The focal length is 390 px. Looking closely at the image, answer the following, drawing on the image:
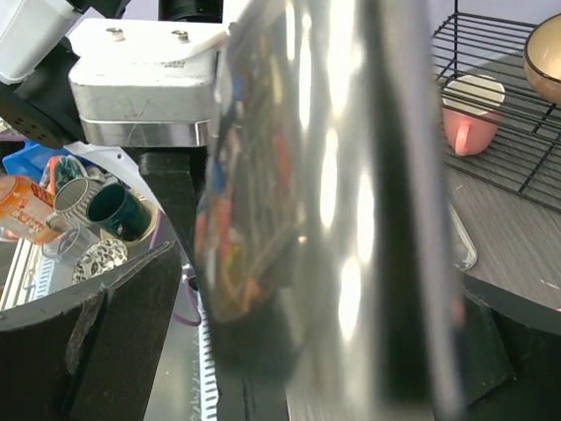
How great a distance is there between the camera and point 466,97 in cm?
53.3

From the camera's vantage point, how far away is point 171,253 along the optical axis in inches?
5.43

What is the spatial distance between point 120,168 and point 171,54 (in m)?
0.38

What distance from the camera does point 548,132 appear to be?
58.6cm

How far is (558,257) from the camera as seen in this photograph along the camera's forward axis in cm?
49.3

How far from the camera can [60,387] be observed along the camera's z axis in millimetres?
76

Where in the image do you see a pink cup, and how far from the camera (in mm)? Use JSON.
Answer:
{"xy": [466, 116], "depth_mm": 524}

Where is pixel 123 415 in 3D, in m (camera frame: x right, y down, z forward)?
(-0.041, 0.054, 0.103)

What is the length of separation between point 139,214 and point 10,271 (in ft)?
1.21

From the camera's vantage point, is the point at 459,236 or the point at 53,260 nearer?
the point at 459,236

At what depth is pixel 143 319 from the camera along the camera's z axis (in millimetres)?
115

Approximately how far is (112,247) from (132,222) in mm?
63

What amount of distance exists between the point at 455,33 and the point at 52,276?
3.027ft

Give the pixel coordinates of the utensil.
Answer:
(323, 185)

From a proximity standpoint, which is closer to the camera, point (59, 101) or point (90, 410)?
point (90, 410)

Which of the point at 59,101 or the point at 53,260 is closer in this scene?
the point at 59,101

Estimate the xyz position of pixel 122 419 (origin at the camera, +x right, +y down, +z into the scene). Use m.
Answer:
(-0.041, 0.055, 0.103)

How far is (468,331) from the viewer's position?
88mm

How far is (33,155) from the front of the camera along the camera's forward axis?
92.3 cm
